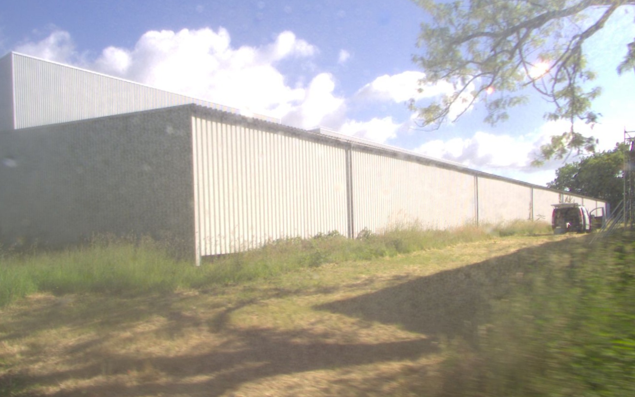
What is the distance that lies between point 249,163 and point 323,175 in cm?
377

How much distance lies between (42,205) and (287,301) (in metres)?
14.2

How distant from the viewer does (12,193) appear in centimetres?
1935

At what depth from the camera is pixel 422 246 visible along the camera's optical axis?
60.6 ft

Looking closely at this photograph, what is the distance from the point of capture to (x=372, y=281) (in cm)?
1034

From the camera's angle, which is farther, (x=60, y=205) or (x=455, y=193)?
(x=455, y=193)

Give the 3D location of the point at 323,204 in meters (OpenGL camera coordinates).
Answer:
(0.21, -0.21, -16.99)

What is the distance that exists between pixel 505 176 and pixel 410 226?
726 inches

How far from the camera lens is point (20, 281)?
28.1 ft

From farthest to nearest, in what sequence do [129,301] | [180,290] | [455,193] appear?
[455,193]
[180,290]
[129,301]

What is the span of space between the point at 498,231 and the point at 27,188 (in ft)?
78.2

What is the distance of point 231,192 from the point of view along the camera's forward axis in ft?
44.0

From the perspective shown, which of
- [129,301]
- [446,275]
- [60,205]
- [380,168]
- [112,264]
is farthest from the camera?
[380,168]

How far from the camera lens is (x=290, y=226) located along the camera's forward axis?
611 inches

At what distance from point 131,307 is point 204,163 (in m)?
5.71

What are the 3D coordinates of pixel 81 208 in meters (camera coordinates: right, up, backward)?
(-8.12, -0.34, -15.87)

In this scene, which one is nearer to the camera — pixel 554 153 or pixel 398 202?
pixel 554 153

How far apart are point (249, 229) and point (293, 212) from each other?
215 cm

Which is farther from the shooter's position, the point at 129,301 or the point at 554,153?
the point at 554,153

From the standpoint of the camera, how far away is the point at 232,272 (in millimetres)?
10413

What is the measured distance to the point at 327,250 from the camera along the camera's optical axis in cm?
1323

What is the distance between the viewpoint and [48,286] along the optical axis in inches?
358

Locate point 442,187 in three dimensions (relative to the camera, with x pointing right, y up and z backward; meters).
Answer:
(6.84, 0.58, -26.12)
